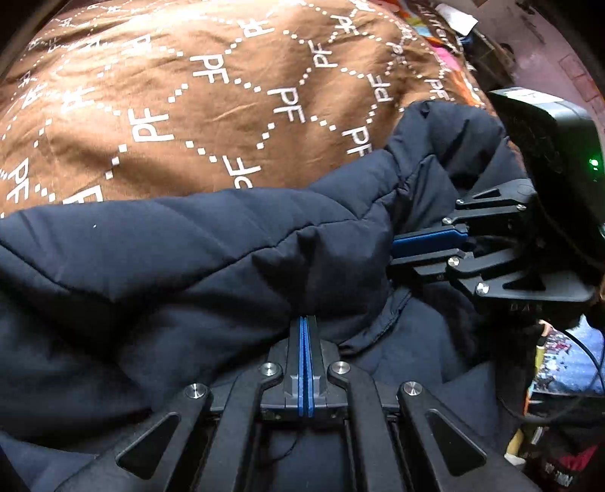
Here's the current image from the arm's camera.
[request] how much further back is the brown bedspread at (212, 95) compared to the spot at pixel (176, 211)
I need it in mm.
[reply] About 46 millimetres
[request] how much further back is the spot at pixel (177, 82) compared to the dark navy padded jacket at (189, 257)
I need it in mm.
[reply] About 35 millimetres
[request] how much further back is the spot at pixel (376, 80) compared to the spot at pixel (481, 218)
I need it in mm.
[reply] About 56 millimetres
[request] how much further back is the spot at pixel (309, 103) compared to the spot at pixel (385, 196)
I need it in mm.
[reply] About 25 millimetres
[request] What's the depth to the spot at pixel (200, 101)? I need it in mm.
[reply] About 120 millimetres
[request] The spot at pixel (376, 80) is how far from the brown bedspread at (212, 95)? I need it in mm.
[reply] About 158 millimetres
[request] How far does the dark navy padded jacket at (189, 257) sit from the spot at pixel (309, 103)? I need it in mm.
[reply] About 158 millimetres
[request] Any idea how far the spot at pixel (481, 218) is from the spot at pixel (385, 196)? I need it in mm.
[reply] About 67 millimetres
